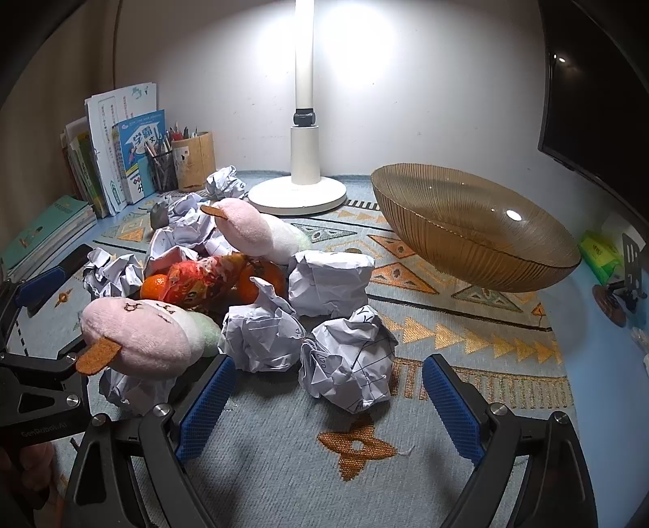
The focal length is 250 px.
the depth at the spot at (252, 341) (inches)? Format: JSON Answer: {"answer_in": 5.4}
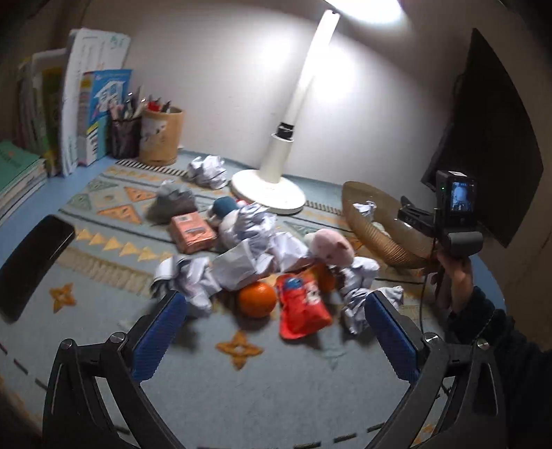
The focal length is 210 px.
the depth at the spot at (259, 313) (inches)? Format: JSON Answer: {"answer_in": 7.7}
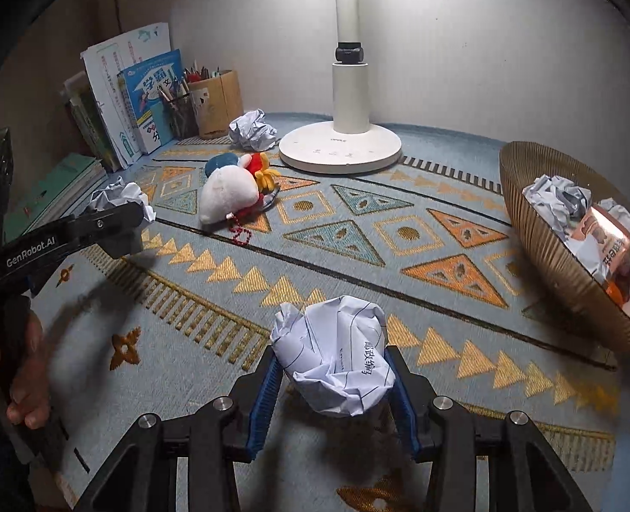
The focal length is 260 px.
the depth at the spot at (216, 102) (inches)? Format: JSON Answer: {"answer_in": 15.0}
